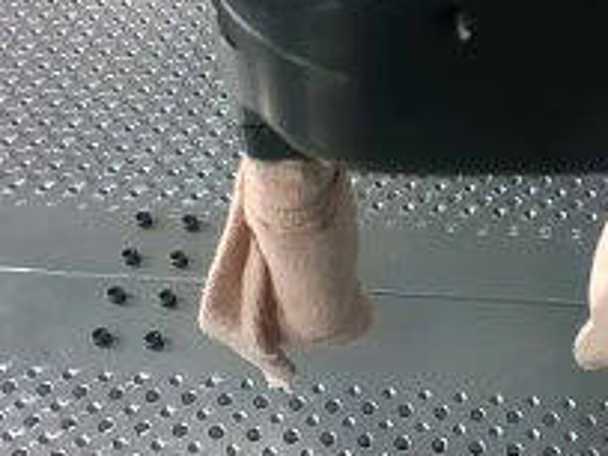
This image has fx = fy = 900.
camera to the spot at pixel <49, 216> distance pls The camera is 61.1 cm from the spot at pixel <49, 216>.
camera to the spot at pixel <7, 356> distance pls The camera is 54.2 cm from the spot at pixel <7, 356>.
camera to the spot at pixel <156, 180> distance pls The camera is 62.4 cm from the spot at pixel <156, 180>.
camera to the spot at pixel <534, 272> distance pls The camera is 54.2 cm from the spot at pixel <534, 272>.
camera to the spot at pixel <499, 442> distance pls The camera is 47.0 cm from the spot at pixel <499, 442>.
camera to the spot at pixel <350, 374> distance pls The camera is 50.8 cm from the spot at pixel <350, 374>.
